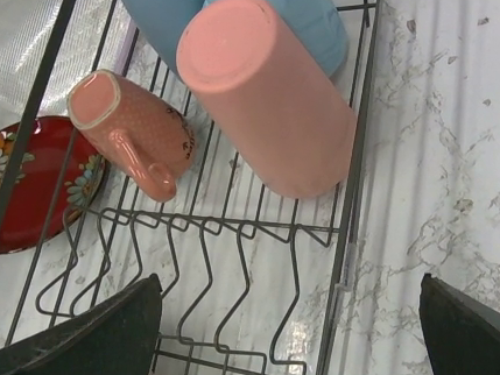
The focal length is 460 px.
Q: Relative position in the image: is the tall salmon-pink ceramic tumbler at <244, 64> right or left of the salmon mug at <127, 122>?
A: Right.
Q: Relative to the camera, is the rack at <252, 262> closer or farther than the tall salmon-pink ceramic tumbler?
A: Farther.
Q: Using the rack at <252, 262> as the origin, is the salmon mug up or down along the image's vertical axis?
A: Up.
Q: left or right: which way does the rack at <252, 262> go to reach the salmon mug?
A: Left.
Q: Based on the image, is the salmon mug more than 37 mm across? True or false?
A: True.
